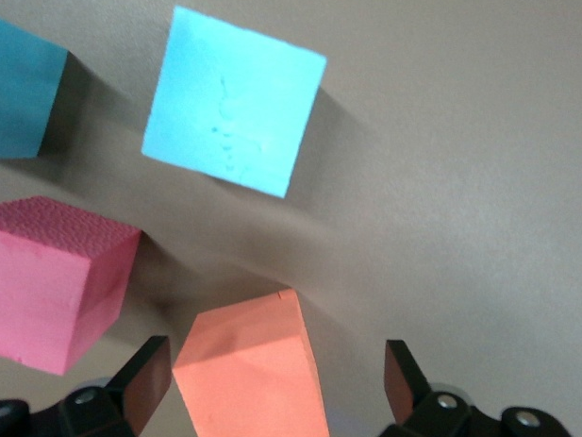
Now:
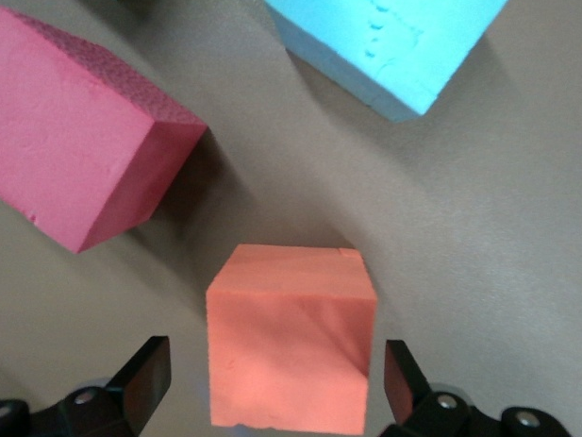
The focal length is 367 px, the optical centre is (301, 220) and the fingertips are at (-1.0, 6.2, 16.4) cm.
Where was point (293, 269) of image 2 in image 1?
[239, 325]
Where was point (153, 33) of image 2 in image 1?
[75, 169]
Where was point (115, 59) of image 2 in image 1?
[50, 205]
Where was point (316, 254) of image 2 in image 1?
[260, 304]
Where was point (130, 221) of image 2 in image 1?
[100, 329]
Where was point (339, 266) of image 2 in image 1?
[277, 311]
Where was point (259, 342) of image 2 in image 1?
[226, 395]
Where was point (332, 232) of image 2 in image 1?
[267, 281]
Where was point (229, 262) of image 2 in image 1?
[190, 336]
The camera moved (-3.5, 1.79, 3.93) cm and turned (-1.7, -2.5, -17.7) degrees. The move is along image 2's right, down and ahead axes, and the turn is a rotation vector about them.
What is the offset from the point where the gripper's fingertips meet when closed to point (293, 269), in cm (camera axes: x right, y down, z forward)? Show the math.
Match in image 1: (239, 325)
Lens distortion: small
Without the rotation = (239, 325) rotated by (1.7, 2.5, 17.7) degrees = (229, 292)
Shift in x = 229 - 293 = -64 px
Pixels from centre = 229 - 301 = -72 px
Depth = (focal length × move right - pixels from centre × move ahead) / shift = (367 × (-3.5) - (-72) × 3.93) / (-64) = (-1284.5 - (-282.96)) / (-64) = -1001.54 / (-64) = 15.6 cm
Right of the camera = (x - centre x) × depth / focal length = (293 - 301) × 15.6 / 367 = -0.3 cm
Down from the camera = (y - centre y) × depth / focal length = (269 - 220) × 15.6 / 367 = 2.1 cm
From the fingertips = (right, down, depth) - fingertips = (-0.3, 2.1, 15.6) - (-1.0, 6.2, 16.4) = (0.7, -4.1, -0.8) cm
Would closing now pinch that exact spot? no
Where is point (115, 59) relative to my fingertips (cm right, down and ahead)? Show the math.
Match in image 1: (50, 205)
Lens distortion: small
Without the rotation = (50, 205) rotated by (1.7, 2.5, 17.7) degrees = (89, 123)
Shift in y = 123 - 59 = 64 px
Pixels from centre = 123 - 220 = -97 px
Depth = (focal length × move down - pixels from centre × move ahead) / shift = (367 × 1.79 - (-97) × 3.93) / 64 = (656.93 - (-381.21)) / 64 = 1038.14 / 64 = 16.2 cm
Right of the camera = (x - centre x) × depth / focal length = (115 - 301) × 16.2 / 367 = -8.2 cm
Down from the camera = (y - centre y) × depth / focal length = (59 - 220) × 16.2 / 367 = -7.1 cm
From the fingertips = (right, down, depth) - fingertips = (-8.2, -7.1, 16.2) - (-1.0, 6.2, 16.4) = (-7.2, -13.3, -0.2) cm
Would closing now pinch that exact spot? no
